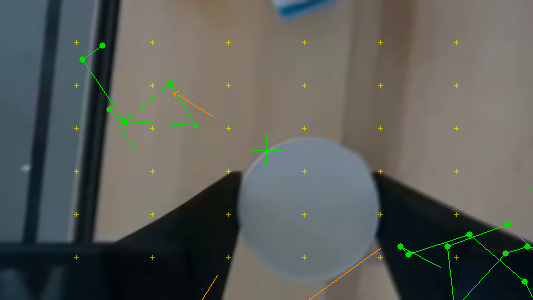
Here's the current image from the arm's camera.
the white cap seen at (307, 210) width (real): 4.2 centimetres.
